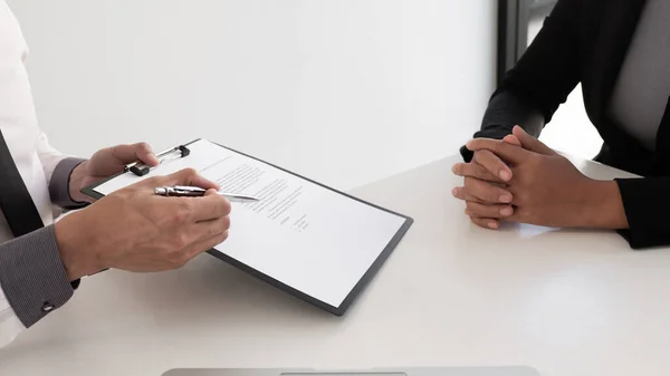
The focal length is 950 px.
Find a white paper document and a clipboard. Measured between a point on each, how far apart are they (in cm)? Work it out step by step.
White paper document: at (289, 222), depth ≈ 103.9 cm
Clipboard: at (262, 275), depth ≈ 95.8 cm
Difference in the image plane ≈ 5.5 cm
Depth difference = 103.9 − 95.8 = 8.1 cm
Total distance = √(difference in the image plane² + depth difference²) = √(5.5² + 8.1²) = 9.8 cm
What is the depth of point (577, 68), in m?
1.398
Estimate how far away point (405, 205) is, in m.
1.160
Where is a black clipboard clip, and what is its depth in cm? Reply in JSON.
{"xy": [161, 158], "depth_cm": 108.5}
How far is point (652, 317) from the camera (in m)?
0.927
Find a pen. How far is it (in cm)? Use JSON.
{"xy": [199, 193], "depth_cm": 97.1}
